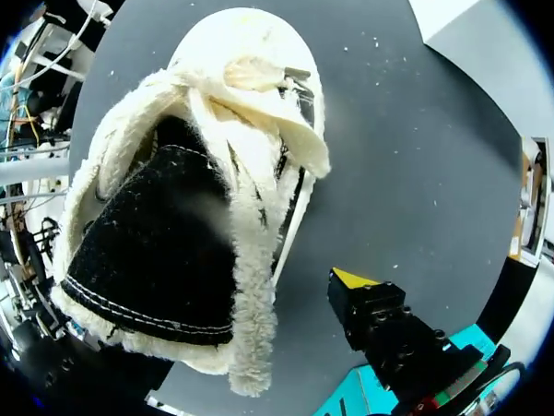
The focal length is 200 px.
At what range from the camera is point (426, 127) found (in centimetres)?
11.6

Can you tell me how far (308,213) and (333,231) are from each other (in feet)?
0.074

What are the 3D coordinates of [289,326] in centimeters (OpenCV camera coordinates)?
(1.2, 10.6, 15.2)

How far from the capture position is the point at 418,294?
0.478ft

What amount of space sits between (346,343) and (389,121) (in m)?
0.209

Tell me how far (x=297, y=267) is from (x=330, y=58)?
159 millimetres

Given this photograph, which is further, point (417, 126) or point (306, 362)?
point (306, 362)

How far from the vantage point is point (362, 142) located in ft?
0.397

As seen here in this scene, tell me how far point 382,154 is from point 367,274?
0.094 metres

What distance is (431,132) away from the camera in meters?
0.116

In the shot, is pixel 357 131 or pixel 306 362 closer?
pixel 357 131

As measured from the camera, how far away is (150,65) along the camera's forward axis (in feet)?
0.358

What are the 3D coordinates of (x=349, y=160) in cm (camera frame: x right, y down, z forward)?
(5.0, -3.2, 12.4)

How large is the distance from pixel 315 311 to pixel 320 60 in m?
0.199

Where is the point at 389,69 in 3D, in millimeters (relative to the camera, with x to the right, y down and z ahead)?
(92, -110, 108)

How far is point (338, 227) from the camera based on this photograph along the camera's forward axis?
133 mm

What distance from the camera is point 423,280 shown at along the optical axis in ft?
0.468

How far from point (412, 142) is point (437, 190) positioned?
0.049 meters

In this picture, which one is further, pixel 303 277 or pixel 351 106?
pixel 303 277

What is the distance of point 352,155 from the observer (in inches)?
4.85

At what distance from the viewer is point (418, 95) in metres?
0.111
